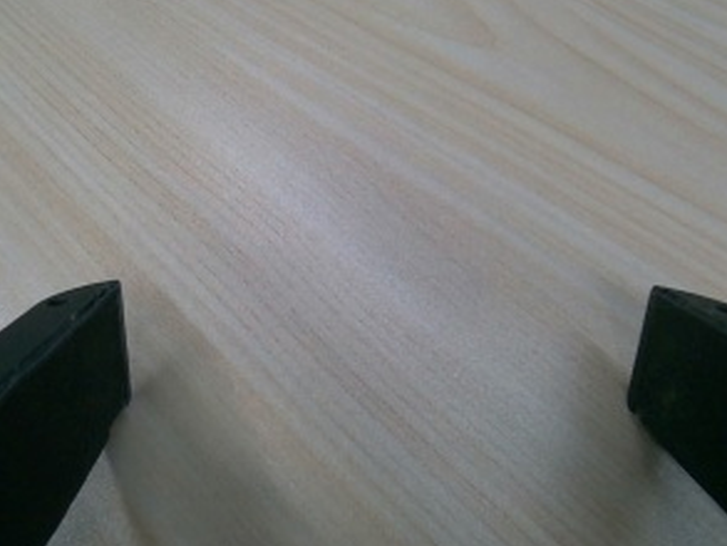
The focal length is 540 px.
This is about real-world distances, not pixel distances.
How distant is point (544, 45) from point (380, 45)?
0.042m

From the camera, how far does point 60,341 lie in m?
0.064

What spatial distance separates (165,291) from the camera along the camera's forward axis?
105 millimetres

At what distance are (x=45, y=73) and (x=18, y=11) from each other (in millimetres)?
27

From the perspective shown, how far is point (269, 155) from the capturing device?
121 millimetres

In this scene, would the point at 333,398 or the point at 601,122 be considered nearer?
the point at 333,398

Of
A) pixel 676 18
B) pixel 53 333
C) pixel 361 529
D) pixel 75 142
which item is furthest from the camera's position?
pixel 676 18

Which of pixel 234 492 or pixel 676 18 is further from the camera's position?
pixel 676 18

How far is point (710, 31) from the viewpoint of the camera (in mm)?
147

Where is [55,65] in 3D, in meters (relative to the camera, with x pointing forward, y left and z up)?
(0.130, 0.078, 0.053)

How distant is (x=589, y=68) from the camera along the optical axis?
13.9cm

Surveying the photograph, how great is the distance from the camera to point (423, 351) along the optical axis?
104 mm

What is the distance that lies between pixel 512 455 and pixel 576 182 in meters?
0.062

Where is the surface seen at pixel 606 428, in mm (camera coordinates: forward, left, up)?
(100, -43, -28)

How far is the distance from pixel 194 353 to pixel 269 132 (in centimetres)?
5.5

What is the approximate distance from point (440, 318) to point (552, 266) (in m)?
0.026

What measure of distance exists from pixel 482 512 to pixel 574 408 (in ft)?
0.084

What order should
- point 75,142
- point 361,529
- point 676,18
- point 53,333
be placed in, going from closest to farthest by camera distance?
point 53,333 → point 361,529 → point 75,142 → point 676,18

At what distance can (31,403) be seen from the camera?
0.189 feet

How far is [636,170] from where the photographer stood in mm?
125

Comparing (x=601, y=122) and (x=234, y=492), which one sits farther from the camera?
(x=601, y=122)

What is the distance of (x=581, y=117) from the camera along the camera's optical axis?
0.131 m

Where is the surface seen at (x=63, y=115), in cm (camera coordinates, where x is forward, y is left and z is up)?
(12.3, 7.2, 3.8)
